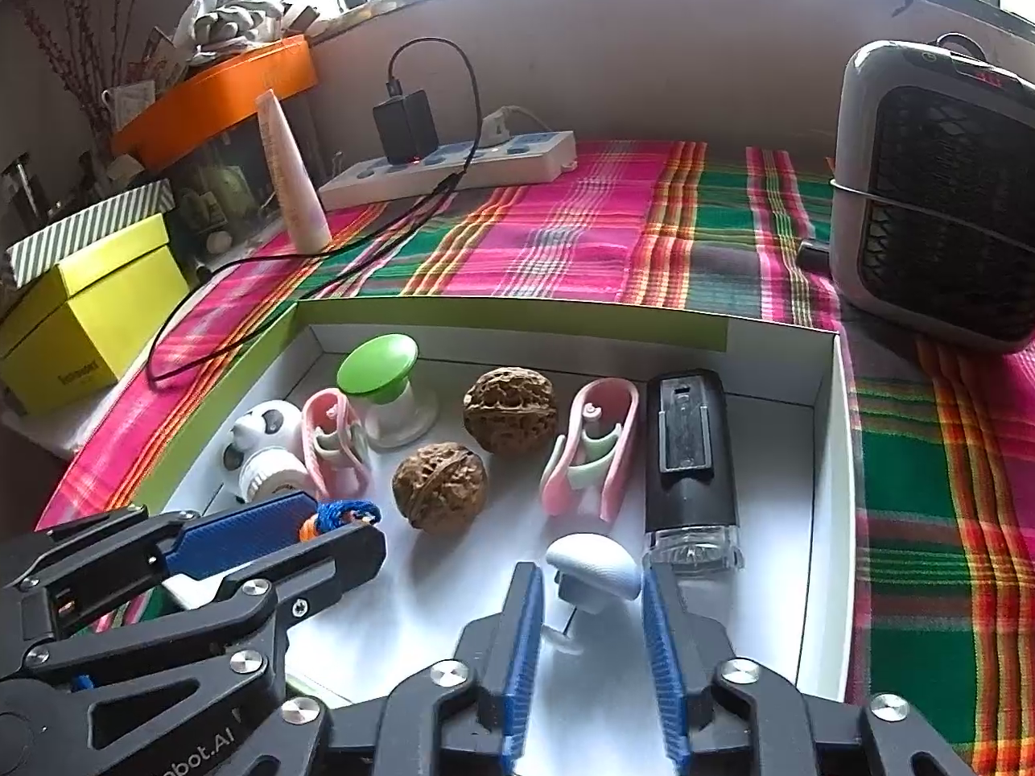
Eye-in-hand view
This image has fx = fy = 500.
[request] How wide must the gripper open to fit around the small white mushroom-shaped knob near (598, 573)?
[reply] 0.8 inches.
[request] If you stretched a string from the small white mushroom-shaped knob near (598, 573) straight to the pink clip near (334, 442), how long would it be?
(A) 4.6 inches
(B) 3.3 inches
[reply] (A)
